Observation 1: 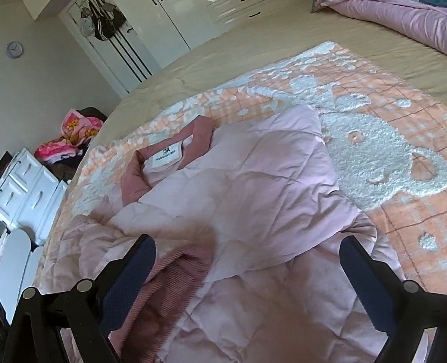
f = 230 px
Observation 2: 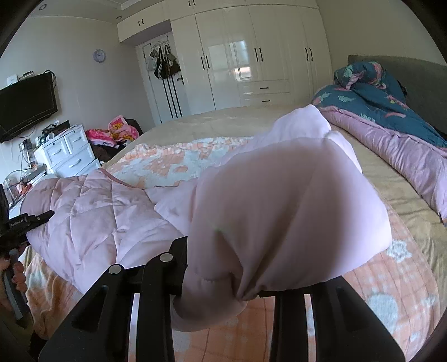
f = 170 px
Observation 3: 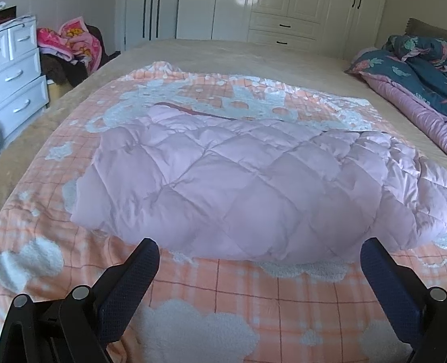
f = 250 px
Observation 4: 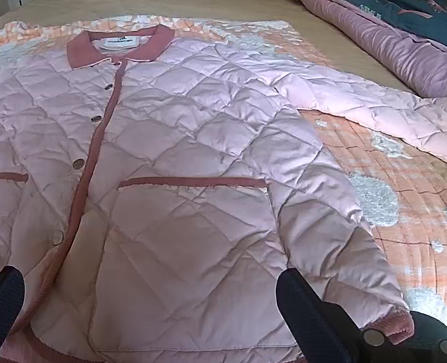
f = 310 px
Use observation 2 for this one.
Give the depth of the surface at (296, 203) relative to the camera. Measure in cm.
5.9cm.
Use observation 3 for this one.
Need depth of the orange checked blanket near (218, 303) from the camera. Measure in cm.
26.7cm.
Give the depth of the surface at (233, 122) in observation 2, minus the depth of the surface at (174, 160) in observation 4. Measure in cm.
75.0cm.
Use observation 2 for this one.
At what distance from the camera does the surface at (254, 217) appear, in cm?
6.4cm.
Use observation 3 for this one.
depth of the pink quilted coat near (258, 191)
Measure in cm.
26.7cm.
